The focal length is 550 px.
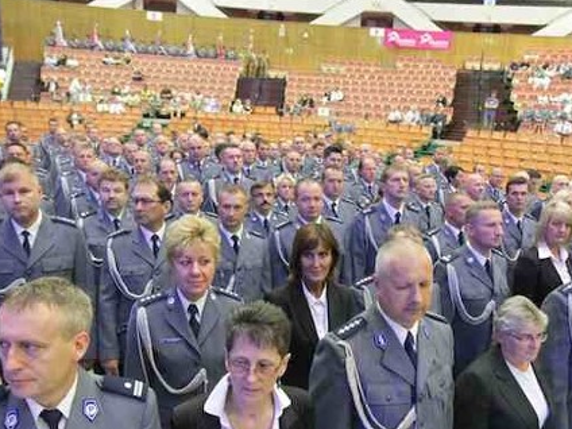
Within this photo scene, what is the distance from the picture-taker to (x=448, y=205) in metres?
5.07

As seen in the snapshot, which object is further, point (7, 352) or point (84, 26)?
point (84, 26)

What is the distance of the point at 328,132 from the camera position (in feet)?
56.2

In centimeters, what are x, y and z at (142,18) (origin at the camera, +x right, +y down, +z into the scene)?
(-570, -771, 2352)

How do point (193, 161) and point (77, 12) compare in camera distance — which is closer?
point (193, 161)

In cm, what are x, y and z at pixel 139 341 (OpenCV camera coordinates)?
(-69, 61, 259)

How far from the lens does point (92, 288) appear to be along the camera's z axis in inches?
150

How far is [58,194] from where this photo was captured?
313 inches

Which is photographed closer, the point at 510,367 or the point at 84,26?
the point at 510,367

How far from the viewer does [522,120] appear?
1743 cm

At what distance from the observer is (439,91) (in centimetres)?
2095

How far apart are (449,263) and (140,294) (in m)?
2.09

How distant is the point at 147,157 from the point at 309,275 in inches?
202

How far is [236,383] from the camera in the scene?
1.70 metres

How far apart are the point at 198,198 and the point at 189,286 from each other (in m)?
2.09

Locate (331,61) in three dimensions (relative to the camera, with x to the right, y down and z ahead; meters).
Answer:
(2.00, -6.41, 24.43)

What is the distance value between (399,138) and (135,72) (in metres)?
9.67

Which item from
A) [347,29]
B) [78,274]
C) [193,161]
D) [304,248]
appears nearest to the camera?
[304,248]

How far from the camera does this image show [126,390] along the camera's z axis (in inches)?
64.7

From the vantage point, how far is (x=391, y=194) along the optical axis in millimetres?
5521

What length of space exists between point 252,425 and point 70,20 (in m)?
23.8

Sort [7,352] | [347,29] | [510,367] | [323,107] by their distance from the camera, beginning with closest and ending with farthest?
[7,352] < [510,367] < [323,107] < [347,29]

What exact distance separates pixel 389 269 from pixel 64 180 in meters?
6.76
